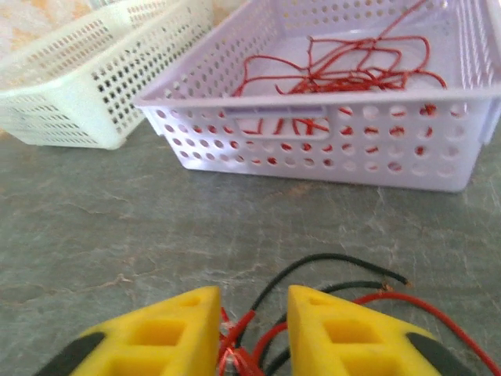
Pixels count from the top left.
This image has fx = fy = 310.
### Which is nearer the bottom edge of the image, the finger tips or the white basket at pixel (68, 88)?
The finger tips are nearer the bottom of the image than the white basket at pixel (68, 88).

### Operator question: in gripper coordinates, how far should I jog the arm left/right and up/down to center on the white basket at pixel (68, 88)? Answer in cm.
It's 17.5 cm left and 3.0 cm up in the gripper's frame.

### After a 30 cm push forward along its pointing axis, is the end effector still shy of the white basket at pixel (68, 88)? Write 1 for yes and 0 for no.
0

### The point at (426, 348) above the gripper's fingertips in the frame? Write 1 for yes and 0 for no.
0.

